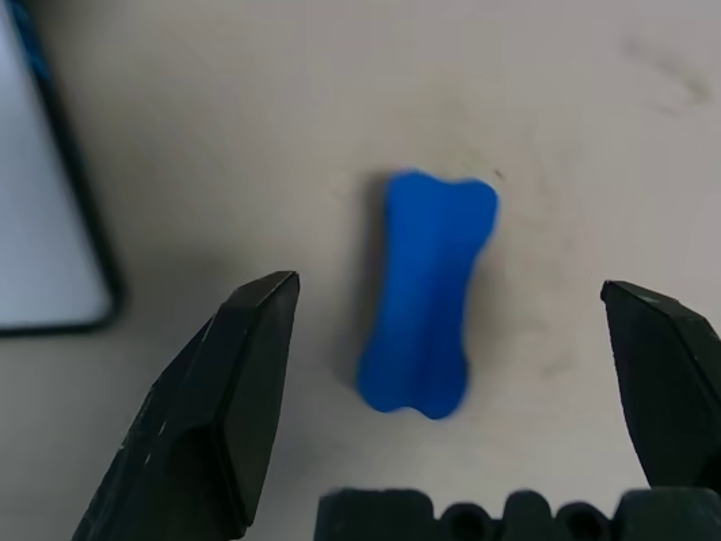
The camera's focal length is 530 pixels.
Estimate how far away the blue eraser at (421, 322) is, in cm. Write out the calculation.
True size ≈ 6.8 cm
Edge pixels: (410, 407), (442, 179)
Size in the image = √((442 - 410)² + (407 - 179)²) = 230 px
Distance = focal length · true size / size in the image = 530 · 6.8 / 230 = 15.7 cm
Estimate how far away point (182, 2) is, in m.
0.172
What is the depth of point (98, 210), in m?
0.154
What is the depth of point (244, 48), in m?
0.174
